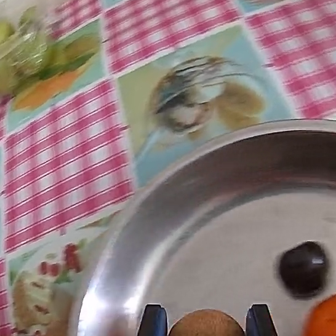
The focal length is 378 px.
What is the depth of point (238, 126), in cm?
25.1
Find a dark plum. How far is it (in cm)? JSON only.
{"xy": [301, 267], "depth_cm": 17.8}
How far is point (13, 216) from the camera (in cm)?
28.8
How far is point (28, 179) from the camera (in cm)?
29.7
